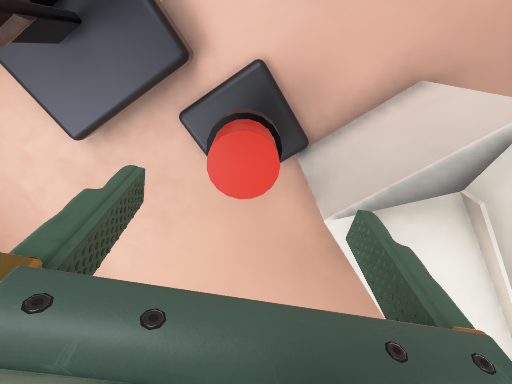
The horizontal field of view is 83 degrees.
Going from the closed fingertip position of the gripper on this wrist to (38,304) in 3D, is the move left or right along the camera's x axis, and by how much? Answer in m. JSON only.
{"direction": "left", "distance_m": 0.037}

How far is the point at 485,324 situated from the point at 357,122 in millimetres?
189

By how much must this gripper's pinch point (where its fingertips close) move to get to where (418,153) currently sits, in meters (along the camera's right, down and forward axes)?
(0.108, -0.032, 0.036)

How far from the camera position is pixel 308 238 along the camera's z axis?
1.179 feet

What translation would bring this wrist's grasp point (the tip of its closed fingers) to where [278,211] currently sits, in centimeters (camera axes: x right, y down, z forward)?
(2.9, 1.6, 18.9)

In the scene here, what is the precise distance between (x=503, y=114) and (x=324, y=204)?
0.118 m

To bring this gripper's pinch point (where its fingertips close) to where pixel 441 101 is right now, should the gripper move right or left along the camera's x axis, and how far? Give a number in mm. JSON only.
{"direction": "right", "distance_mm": 146}

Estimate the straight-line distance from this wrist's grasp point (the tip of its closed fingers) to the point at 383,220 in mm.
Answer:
81

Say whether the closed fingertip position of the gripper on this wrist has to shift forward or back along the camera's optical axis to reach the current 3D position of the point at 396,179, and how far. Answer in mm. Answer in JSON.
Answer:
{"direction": "forward", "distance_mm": 27}

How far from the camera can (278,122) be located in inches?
11.20

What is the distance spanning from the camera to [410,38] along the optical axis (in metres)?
0.263

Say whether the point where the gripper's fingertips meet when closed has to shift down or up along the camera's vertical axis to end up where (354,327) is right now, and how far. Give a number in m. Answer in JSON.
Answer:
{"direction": "down", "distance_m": 0.023}

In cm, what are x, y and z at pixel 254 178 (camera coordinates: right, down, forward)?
(-0.1, -1.0, 20.7)

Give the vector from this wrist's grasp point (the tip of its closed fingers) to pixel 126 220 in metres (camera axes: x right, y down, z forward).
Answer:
(-0.055, 0.005, -0.025)

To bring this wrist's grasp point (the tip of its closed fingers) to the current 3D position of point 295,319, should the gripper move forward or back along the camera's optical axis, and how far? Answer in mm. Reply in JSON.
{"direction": "back", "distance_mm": 90}

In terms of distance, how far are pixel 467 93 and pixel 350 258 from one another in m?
0.150

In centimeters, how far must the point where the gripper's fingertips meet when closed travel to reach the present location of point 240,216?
19.3

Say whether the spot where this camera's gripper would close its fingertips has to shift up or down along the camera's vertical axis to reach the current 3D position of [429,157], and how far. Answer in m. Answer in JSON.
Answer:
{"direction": "up", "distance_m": 0.029}

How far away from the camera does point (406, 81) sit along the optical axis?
0.279 meters

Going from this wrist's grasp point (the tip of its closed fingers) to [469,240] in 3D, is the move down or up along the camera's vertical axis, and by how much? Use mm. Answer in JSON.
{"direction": "down", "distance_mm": 20}
